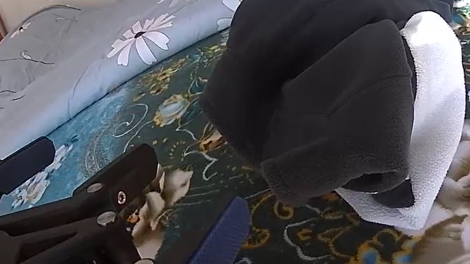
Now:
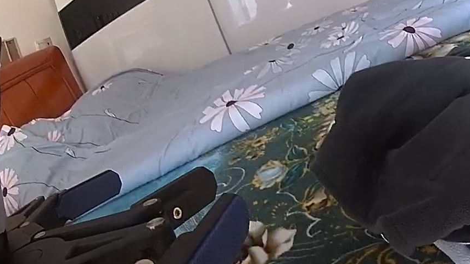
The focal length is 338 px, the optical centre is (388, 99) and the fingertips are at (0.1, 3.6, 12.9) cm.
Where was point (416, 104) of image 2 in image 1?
[317, 30]
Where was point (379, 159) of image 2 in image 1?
[273, 92]
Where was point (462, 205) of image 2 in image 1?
[357, 150]
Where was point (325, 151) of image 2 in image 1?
[214, 81]
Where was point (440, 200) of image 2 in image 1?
[333, 143]
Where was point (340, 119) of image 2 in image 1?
[231, 45]
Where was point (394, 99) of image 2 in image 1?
[292, 23]
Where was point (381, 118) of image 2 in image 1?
[276, 45]
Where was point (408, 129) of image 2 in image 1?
[306, 58]
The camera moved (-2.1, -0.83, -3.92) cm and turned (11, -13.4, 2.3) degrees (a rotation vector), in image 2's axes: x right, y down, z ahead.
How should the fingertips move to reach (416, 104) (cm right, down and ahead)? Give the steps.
Match in image 1: (317, 30)
Lens distortion: too large to triangulate
Depth ~ 31.9 cm
Right of the camera = (x - centre x) * depth / focal length = (416 - 388) * 31.9 / 338 = 2.6 cm
Down from the camera = (y - centre y) * depth / focal length = (104 - 99) * 31.9 / 338 = 0.5 cm
Offset = (right, down, depth) - fingertips = (2.6, 0.5, 31.9) - (0.1, 3.6, 12.9) = (2.5, -3.1, 19.0) cm
Between the fingers? no
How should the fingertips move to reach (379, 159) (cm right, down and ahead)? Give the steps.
Match in image 1: (273, 92)
Lens distortion: too large to triangulate
Depth ~ 31.6 cm
Right of the camera = (x - centre x) * depth / focal length = (379 - 388) * 31.6 / 338 = -0.8 cm
Down from the camera = (y - centre y) * depth / focal length = (159 - 99) * 31.6 / 338 = 5.6 cm
Offset = (right, down, depth) - fingertips = (-0.8, 5.6, 31.6) - (0.1, 3.6, 12.9) = (-0.9, 2.0, 18.7) cm
Between the fingers? no
